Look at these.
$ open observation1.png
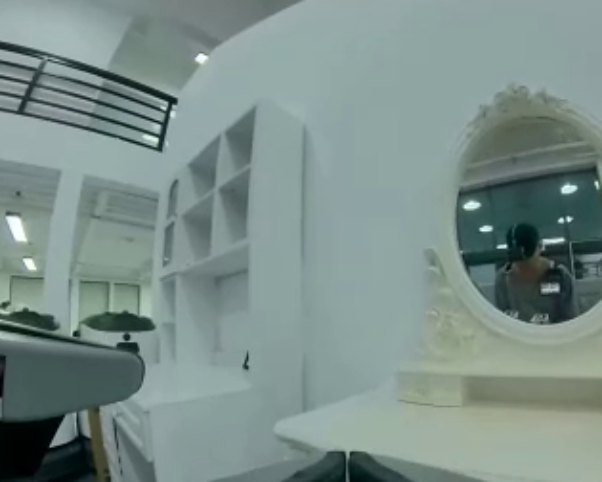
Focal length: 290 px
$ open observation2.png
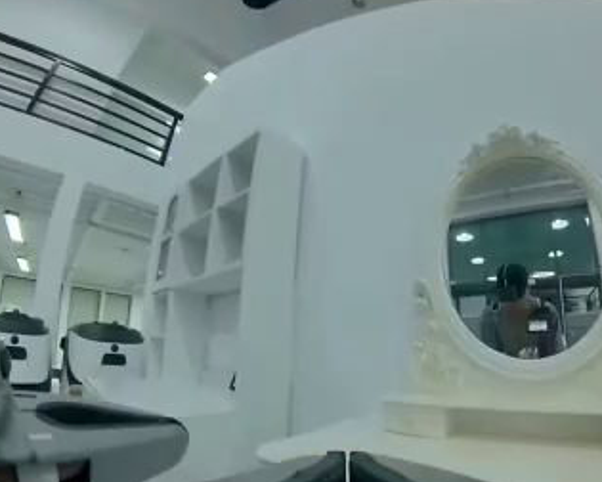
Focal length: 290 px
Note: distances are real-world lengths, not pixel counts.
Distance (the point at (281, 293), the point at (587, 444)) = 107.3 cm
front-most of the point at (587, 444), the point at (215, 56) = the point at (587, 444)
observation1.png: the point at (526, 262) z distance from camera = 61.8 cm
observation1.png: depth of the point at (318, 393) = 99.2 cm
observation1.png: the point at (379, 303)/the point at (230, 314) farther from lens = the point at (230, 314)
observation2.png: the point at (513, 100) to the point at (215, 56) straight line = 481.2 cm
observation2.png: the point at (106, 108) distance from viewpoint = 314.8 cm
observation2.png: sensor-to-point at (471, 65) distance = 95.8 cm
